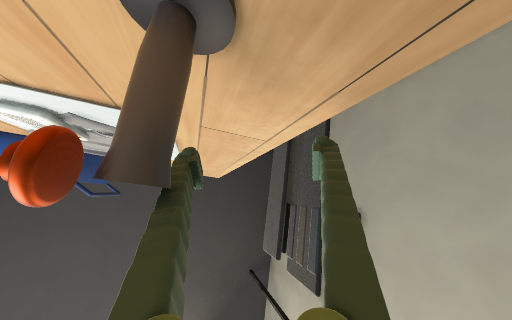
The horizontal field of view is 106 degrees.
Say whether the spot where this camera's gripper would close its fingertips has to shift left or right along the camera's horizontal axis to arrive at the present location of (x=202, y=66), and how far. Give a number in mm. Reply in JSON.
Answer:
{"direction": "left", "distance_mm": 63}

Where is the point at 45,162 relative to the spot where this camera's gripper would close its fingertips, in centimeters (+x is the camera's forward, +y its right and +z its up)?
(-13.1, -11.2, -0.4)

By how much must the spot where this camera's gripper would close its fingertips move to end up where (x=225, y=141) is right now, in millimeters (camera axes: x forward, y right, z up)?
(293, -83, 47)

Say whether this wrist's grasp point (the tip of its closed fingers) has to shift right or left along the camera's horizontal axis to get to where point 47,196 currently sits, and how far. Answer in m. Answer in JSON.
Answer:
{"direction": "left", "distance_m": 0.117}

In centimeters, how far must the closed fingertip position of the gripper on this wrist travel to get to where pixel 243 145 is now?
31.3

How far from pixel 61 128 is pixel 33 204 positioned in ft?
0.141

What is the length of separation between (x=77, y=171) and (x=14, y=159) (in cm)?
4.1

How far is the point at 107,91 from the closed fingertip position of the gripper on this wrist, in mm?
287

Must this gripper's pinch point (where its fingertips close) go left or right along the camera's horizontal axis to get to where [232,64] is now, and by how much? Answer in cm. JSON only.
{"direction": "left", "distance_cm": 2.6}

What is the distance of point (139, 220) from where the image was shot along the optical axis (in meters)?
2.105

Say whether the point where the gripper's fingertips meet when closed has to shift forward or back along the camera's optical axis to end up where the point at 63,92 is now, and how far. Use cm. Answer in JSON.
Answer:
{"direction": "forward", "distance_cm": 11.7}

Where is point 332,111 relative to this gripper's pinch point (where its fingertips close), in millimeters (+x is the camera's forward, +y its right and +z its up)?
(57, 115, 70)

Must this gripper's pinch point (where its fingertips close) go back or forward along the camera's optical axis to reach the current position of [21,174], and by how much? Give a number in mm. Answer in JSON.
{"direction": "back", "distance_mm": 141}

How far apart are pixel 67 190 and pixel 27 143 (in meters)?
0.042

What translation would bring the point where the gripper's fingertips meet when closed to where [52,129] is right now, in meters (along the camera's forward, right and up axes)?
(-0.127, -0.112, 0.014)

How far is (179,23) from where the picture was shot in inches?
5.38

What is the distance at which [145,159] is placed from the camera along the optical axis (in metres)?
0.114

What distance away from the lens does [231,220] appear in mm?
2401

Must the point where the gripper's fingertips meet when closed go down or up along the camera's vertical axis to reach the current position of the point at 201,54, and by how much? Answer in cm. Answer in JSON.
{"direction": "up", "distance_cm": 10.3}

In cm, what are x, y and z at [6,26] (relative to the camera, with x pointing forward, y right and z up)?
(20.5, -26.4, 14.1)
